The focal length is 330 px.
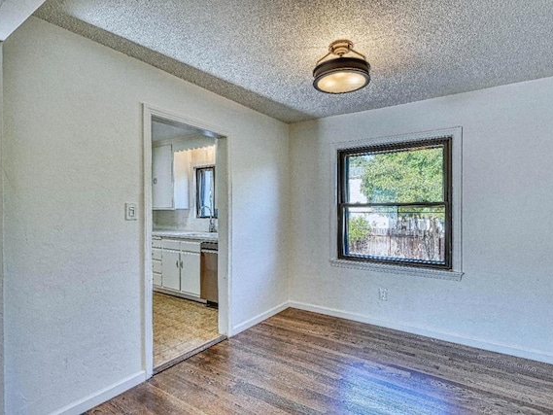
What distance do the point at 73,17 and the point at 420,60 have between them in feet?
7.23

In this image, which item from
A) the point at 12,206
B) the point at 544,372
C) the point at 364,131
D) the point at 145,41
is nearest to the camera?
the point at 12,206

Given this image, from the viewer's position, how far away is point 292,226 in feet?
13.3

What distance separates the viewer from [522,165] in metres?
2.70

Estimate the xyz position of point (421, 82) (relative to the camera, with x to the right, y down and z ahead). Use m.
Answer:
(1.21, -1.05, 2.71)

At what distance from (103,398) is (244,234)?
1.76 m

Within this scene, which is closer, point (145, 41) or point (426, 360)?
point (145, 41)

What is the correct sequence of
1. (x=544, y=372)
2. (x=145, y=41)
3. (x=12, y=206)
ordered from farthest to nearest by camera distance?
(x=544, y=372), (x=145, y=41), (x=12, y=206)

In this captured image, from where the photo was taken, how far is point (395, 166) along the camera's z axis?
11.1ft

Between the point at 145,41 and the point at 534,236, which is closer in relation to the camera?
the point at 145,41

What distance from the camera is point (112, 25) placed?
75.0 inches

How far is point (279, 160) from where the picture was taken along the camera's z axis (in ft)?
12.8

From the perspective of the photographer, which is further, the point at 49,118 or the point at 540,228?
the point at 540,228

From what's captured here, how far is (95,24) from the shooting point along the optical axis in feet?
6.24

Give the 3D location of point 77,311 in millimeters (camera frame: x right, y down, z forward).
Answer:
(-1209, 632, 2013)

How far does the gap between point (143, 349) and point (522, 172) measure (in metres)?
3.31

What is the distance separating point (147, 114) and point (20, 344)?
1599mm

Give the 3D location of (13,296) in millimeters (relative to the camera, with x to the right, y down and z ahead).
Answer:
(-1379, 469, 1742)

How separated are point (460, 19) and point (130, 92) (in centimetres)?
211

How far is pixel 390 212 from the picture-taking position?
11.2 ft

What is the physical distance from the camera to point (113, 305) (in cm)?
220

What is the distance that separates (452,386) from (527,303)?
3.43 ft

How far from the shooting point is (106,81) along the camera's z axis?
217cm
